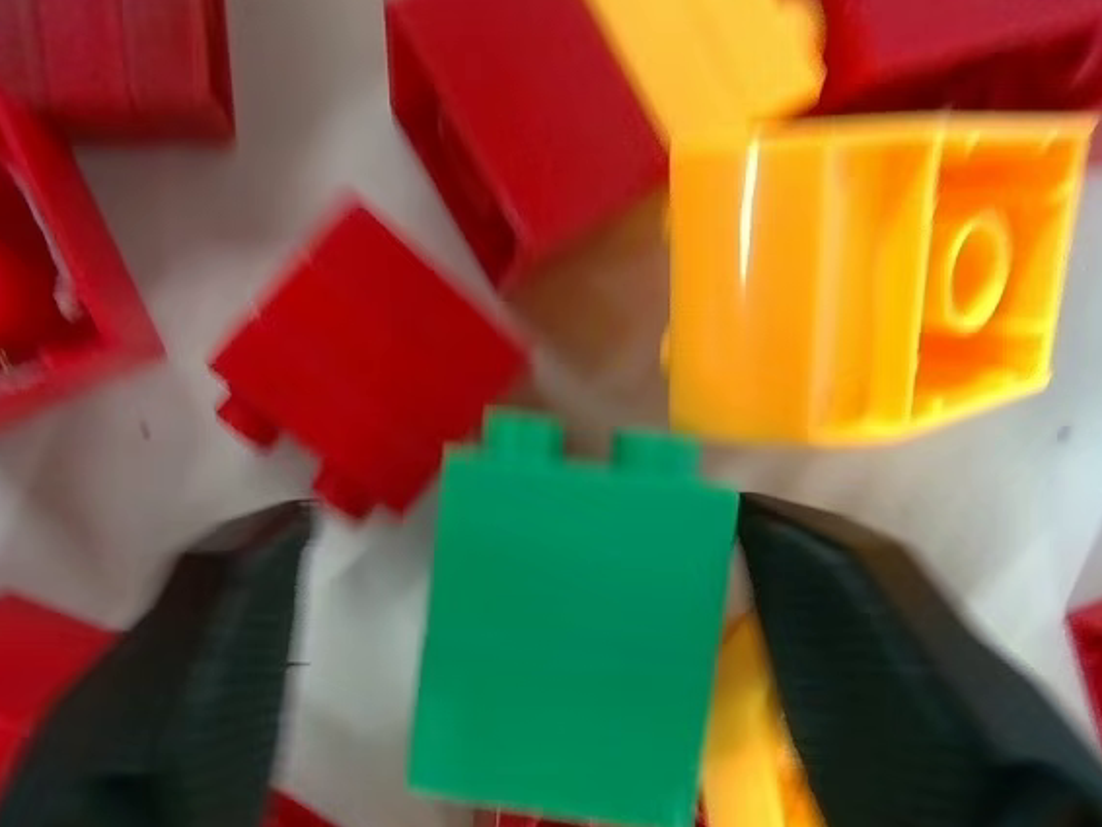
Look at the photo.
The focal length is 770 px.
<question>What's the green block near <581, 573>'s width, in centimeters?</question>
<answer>3.4 centimeters.</answer>
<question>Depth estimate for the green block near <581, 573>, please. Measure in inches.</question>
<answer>3.5 inches.</answer>
